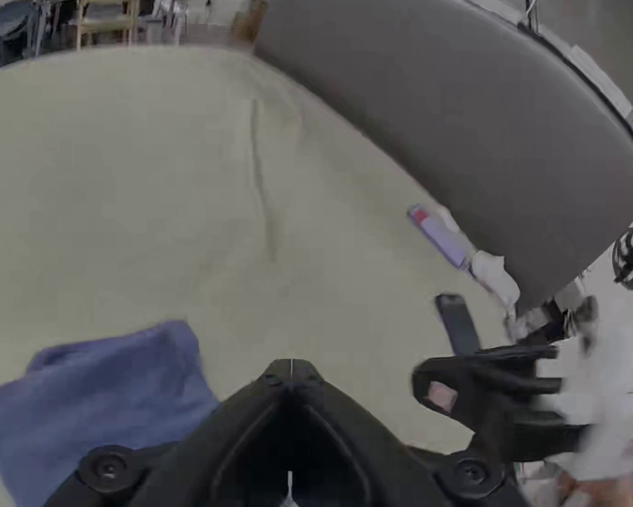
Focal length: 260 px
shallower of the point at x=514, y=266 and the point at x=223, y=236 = The point at x=223, y=236
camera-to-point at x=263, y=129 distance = 557 mm
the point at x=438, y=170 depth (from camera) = 627 mm
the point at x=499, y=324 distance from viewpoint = 480 mm
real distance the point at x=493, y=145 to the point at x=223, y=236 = 614 mm
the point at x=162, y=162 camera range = 359 mm
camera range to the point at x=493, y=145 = 501 mm
